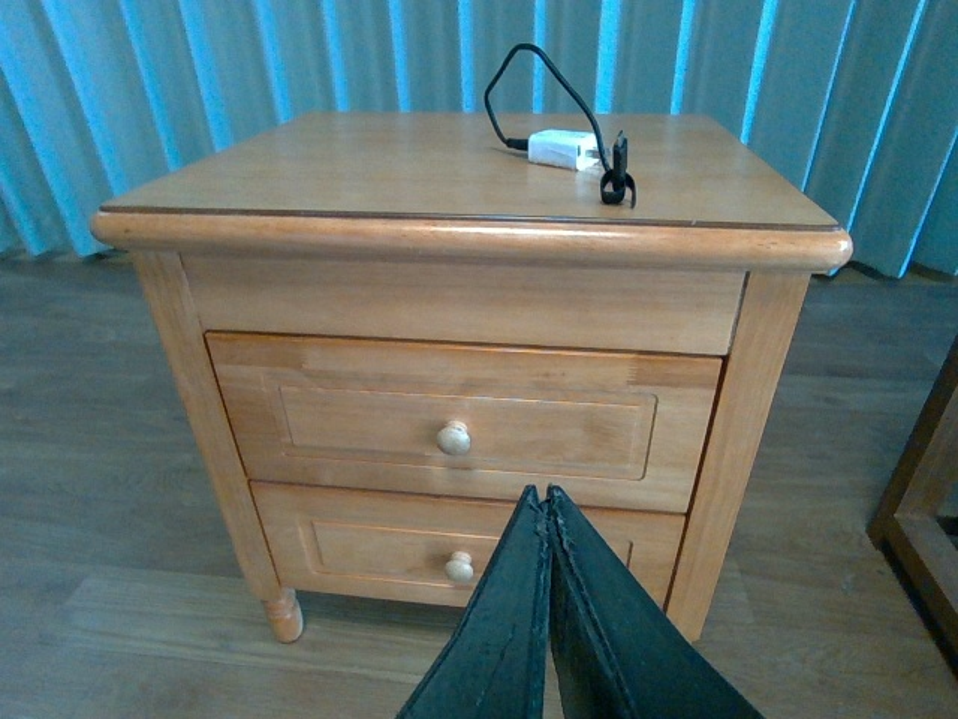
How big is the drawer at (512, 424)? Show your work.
True size ≈ 36.7 cm
Edges: (227, 408), (703, 435)
Apparent size = √((703 - 227)² + (435 - 408)²) = 477 px
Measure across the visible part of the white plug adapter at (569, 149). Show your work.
True size ≈ 5.5 cm
Edges: (529, 146), (597, 152)
Apparent size = √((597 - 529)² + (152 - 146)²) = 68 px
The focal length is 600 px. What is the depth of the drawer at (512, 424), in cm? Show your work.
Distance = focal length × true size / apparent size = 600 × 36.7 / 477 = 46.2 cm
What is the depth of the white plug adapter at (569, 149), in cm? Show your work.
Distance = focal length × true size / apparent size = 600 × 5.5 / 68 = 48.5 cm
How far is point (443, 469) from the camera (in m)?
0.480
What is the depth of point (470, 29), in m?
1.206
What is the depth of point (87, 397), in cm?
106.0
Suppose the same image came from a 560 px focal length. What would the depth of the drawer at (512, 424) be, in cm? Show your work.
Distance = focal length × true size / apparent size = 560 × 36.7 / 477 = 43.1 cm
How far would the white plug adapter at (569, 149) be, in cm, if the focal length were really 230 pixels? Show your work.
Distance = focal length × true size / apparent size = 230 × 5.5 / 68 = 18.6 cm
